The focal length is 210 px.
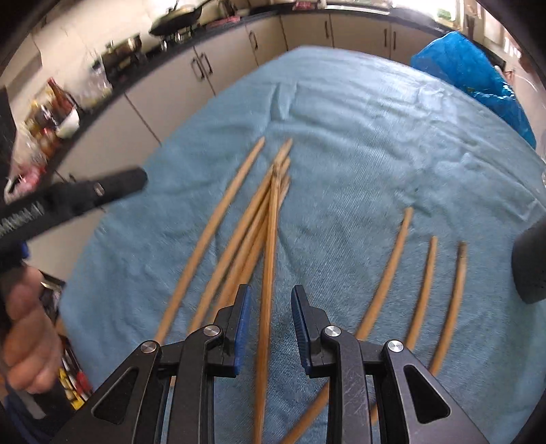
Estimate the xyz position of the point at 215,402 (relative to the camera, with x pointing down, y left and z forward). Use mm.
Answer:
(115, 37, 107)

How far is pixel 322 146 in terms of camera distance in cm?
17.9

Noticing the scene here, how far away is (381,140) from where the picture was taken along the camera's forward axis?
6.70 inches

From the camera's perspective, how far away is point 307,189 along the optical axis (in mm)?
162

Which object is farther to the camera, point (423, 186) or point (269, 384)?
point (423, 186)

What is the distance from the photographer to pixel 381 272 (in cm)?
12.4

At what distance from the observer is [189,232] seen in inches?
6.64

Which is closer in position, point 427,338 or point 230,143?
point 427,338

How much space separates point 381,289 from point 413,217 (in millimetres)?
65

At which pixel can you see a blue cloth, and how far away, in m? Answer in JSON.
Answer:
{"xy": [358, 136], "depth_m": 0.177}

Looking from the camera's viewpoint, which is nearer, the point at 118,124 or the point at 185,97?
the point at 118,124

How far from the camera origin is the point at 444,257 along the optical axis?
0.115 metres

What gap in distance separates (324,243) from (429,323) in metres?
0.097

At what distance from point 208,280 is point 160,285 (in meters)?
0.047

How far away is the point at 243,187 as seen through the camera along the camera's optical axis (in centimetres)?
17.6

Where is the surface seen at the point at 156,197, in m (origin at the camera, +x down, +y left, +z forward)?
(-0.041, 0.119, 0.196)

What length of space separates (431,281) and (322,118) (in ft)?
0.623

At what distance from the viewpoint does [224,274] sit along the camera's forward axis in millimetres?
147
